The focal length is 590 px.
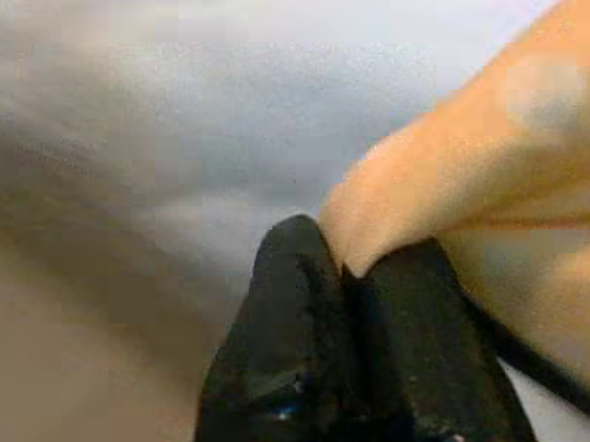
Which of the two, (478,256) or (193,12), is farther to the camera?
(193,12)

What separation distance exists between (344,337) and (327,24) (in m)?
0.202

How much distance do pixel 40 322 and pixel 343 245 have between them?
2.907 feet

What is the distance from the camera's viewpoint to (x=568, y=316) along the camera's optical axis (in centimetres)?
7.8

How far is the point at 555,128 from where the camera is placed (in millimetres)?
69

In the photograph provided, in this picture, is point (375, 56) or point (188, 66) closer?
point (375, 56)

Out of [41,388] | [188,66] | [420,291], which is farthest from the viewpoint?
[41,388]

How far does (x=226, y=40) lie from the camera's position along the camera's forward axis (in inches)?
10.78

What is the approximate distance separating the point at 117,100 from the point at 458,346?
0.975 ft

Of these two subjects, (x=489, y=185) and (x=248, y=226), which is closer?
(x=489, y=185)

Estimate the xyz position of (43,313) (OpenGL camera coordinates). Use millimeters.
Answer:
(-367, -134, -866)

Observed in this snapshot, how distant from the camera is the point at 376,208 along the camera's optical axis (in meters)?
0.072

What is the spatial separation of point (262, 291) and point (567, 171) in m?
0.040

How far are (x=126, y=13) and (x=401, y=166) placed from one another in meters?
0.281

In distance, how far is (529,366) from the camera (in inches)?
2.99

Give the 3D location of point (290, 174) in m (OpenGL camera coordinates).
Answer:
(-0.002, 0.021, -0.262)

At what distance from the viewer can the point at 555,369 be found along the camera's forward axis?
7.8 centimetres

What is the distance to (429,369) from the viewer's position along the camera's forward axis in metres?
0.061

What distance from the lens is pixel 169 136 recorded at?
30.8 cm

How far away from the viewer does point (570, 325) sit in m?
0.078

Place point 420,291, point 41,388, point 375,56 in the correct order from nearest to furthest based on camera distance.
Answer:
point 420,291
point 375,56
point 41,388

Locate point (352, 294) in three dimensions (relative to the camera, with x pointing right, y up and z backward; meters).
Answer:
(0.007, -0.009, -0.073)

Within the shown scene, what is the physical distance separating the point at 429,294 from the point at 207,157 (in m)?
0.239
